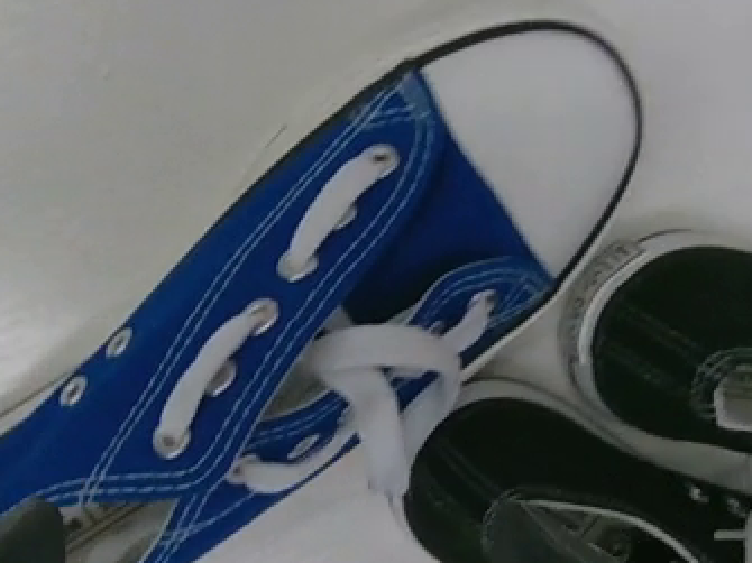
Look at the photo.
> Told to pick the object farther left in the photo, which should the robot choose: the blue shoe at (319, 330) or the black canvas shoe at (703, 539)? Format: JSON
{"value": "the blue shoe"}
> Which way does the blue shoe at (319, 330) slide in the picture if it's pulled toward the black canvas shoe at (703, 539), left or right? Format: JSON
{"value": "right"}
